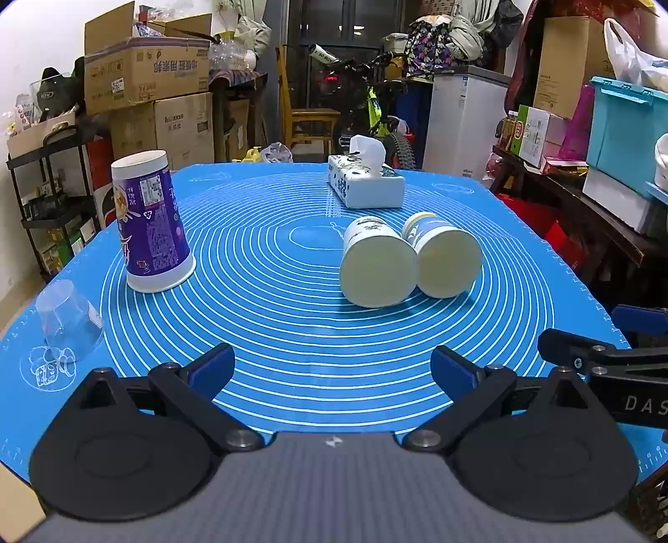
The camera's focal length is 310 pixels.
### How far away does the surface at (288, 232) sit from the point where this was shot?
37.7 centimetres

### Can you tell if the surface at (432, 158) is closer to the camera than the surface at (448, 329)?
no

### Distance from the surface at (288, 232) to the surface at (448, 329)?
22.2 centimetres

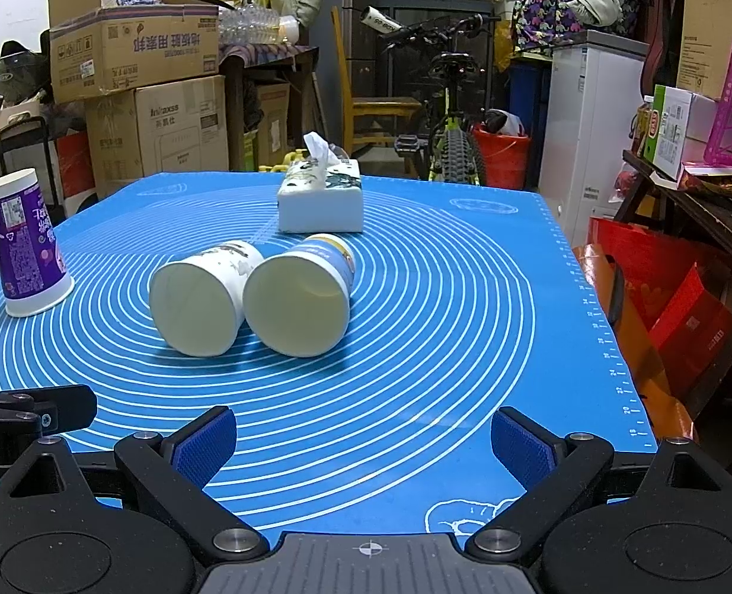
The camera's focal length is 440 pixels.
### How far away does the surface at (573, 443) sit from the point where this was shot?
8.8 centimetres

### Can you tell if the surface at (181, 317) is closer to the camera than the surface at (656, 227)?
yes

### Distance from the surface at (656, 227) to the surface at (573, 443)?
126.5 centimetres

